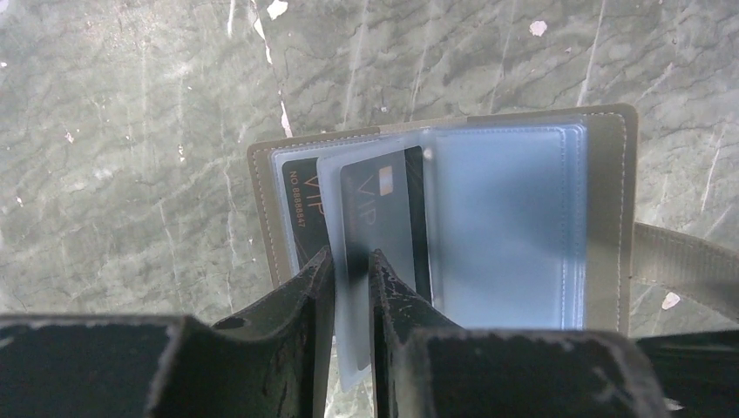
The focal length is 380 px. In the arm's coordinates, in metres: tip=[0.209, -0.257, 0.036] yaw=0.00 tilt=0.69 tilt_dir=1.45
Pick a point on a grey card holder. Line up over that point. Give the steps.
Grey card holder: at (624, 218)
Where the gripper would land: (353, 255)
Error right in the picture ≈ 0.089 m
Error up in the picture ≈ 0.020 m
Picture right, in the arm's axes = (cos(yaw), sin(yaw)) = (cos(0.00), sin(0.00)) = (1.000, 0.000)
Picture up, in the arm's axes = (-sin(yaw), cos(yaw)) = (0.000, 1.000)
Move = error right × picture right + error up × picture up = 0.089 × (1.000, 0.000) + 0.020 × (0.000, 1.000) = (0.089, 0.020) m
Goal = tip + move = (0.209, -0.257) + (0.089, 0.020) = (0.298, -0.237) m
Distance to move = √(0.089² + 0.020²) = 0.091 m
Lined up before moving (within 0.02 m)? 0.091 ≥ 0.02, so no
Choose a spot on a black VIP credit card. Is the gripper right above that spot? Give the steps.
Black VIP credit card: at (388, 205)
Where the gripper would land: (353, 255)
Error right in the picture ≈ 0.015 m
Error up in the picture ≈ 0.019 m
Picture right, in the arm's axes = (cos(yaw), sin(yaw)) = (cos(0.00), sin(0.00)) = (1.000, 0.000)
Picture up, in the arm's axes = (-sin(yaw), cos(yaw)) = (0.000, 1.000)
Move = error right × picture right + error up × picture up = 0.015 × (1.000, 0.000) + 0.019 × (0.000, 1.000) = (0.015, 0.019) m
Goal = tip + move = (0.209, -0.257) + (0.015, 0.019) = (0.224, -0.238) m
Distance to move = √(0.015² + 0.019²) = 0.024 m
Lined up (within 0.02 m)? 0.024 ≥ 0.02, so no
